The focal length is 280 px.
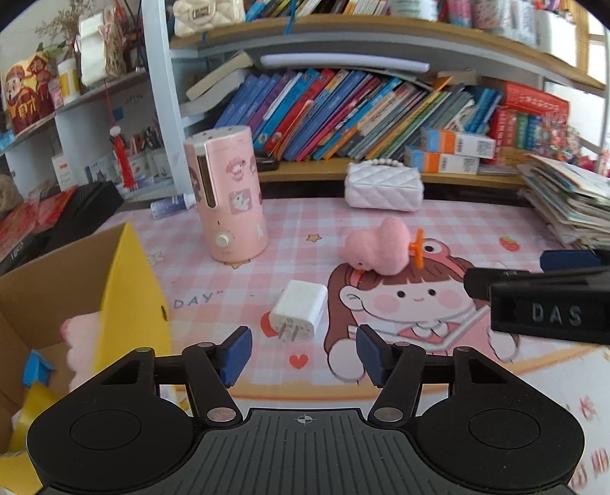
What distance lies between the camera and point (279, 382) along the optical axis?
0.748 ft

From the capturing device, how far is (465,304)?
278 mm

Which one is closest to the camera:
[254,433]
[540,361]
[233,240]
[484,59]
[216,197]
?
[254,433]

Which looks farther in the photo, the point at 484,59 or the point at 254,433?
the point at 484,59

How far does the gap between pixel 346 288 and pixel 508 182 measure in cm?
43.7

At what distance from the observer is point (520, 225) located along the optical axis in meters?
0.399

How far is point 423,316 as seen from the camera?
0.893 ft

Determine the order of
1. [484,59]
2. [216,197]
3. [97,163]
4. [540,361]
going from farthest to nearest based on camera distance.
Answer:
1. [97,163]
2. [484,59]
3. [216,197]
4. [540,361]

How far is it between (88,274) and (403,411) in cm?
30.8

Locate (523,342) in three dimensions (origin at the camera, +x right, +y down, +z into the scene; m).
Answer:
(0.227, 0.084, 0.225)

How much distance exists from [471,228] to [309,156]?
0.340m

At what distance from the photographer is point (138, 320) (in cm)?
19.1

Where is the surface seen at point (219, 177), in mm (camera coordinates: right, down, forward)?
(-96, -94, 293)

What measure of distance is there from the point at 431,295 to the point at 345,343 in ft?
0.384

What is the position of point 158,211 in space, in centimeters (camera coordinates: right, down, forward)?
(-28.2, -9.8, 48.5)

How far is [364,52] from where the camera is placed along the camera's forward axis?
1.477ft

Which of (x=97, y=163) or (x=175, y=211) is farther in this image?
(x=97, y=163)

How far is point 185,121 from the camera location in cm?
46.8

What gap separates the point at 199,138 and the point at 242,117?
26.9 centimetres

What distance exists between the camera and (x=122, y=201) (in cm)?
59.4

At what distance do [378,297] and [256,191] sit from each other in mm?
190

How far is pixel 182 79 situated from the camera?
1.419 ft
